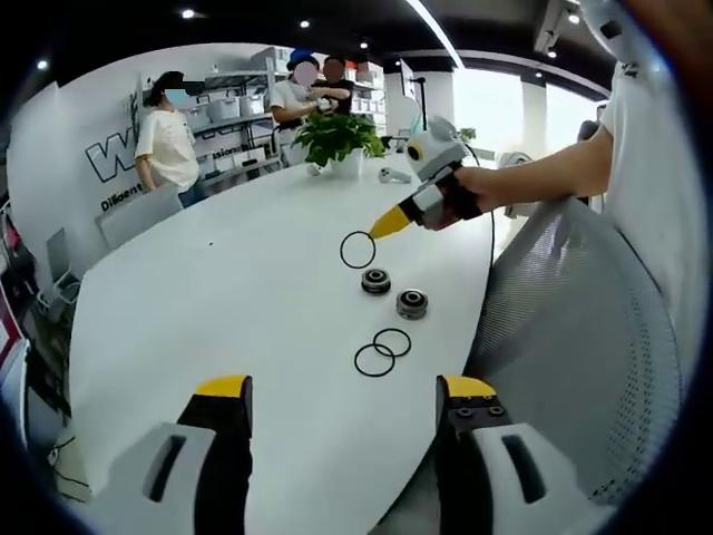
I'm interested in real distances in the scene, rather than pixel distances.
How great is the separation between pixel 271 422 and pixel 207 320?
197 millimetres

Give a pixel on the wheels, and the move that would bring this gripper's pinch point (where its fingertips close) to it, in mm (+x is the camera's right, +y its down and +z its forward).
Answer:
(378, 282), offset (33, -44, 211)

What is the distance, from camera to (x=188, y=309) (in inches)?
12.68

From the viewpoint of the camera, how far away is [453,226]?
0.503 m

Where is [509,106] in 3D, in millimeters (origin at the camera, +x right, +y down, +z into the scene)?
(3510, -3688, 3345)

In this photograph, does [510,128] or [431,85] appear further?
[431,85]

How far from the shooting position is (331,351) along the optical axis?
25.7 cm

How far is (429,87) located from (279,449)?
20.892 feet

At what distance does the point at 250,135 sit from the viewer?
2.392 meters

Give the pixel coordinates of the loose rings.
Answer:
[373, 359]

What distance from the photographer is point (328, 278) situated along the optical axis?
1.222 ft

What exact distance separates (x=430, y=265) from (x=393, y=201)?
1.106ft

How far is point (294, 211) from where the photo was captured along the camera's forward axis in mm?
644

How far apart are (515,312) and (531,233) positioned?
13.6 centimetres

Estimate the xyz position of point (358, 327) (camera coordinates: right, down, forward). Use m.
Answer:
(0.007, 0.069, 0.286)

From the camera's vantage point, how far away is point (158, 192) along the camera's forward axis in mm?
803

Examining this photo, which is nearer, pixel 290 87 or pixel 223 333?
pixel 223 333

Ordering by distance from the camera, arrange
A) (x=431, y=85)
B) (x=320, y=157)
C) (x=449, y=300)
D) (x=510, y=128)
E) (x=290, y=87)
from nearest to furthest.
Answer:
(x=449, y=300) → (x=320, y=157) → (x=290, y=87) → (x=510, y=128) → (x=431, y=85)

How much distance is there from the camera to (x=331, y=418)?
19.0 cm
